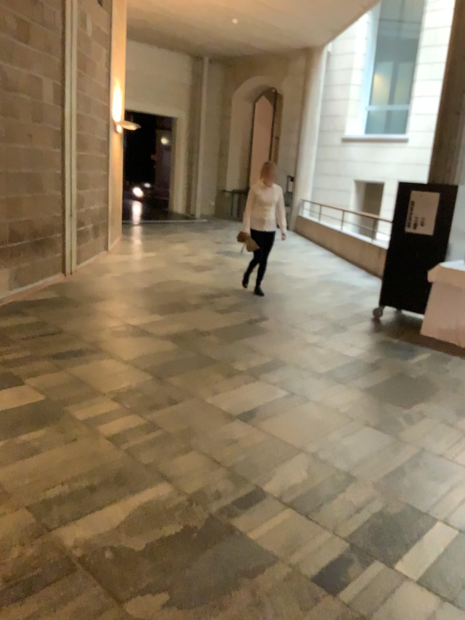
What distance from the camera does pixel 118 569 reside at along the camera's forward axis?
1.97 m

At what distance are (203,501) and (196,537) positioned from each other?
0.25 metres

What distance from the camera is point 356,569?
2064 millimetres

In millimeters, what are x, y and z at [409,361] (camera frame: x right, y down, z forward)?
(1545, 463, 4582)

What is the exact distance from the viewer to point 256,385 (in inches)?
150

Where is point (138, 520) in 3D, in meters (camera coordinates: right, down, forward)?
(-0.41, 0.91, 2.24)

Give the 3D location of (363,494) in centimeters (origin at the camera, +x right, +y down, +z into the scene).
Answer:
(64, 91, 256)

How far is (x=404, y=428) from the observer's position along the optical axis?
331 centimetres

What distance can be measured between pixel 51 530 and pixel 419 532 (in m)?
1.59

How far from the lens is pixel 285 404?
11.5ft

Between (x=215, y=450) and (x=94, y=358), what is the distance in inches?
63.3

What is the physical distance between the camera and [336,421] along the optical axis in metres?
3.33

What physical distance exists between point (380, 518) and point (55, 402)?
2.04 meters

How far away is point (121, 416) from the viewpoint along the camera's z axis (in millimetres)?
3166

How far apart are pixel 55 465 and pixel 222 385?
1431 mm

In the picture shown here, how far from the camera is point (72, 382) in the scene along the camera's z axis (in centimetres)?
360

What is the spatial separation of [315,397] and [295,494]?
1.22 m

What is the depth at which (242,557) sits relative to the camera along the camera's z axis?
207cm
